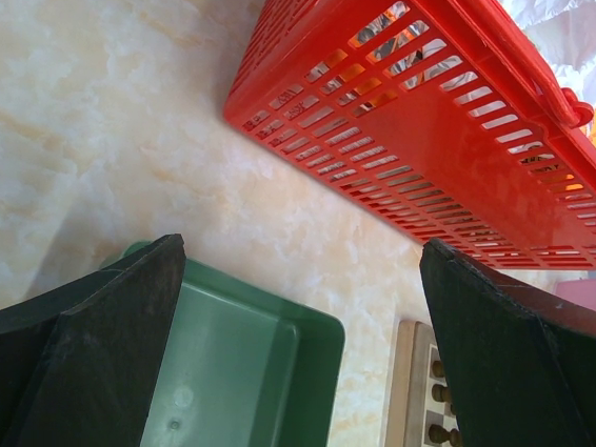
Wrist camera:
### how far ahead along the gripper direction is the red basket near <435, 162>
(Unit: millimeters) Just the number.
149

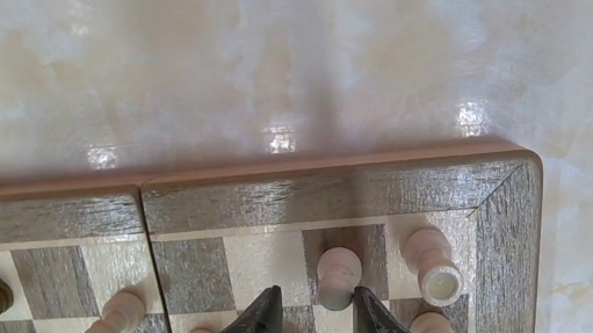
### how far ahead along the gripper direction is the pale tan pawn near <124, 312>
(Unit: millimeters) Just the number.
7

